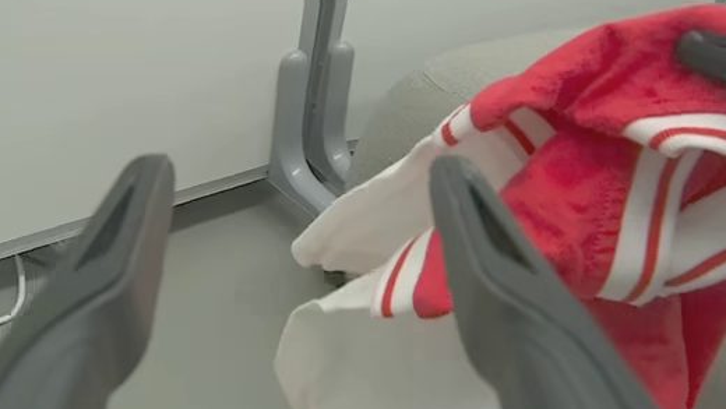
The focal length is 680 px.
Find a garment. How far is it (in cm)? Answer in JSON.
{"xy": [662, 184], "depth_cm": 18.5}
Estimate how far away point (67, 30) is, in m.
0.647
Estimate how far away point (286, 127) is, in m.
0.887
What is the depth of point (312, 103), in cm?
91.4
